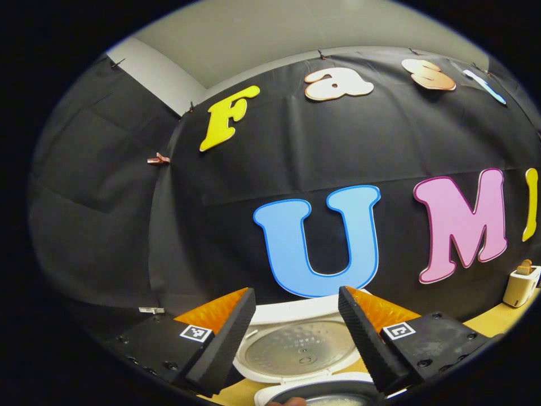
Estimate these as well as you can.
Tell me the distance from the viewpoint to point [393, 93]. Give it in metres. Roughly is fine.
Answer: 0.37 m.
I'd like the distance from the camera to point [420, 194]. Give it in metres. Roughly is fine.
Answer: 0.31 m.
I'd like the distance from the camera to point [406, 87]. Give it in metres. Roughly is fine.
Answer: 0.35 m.
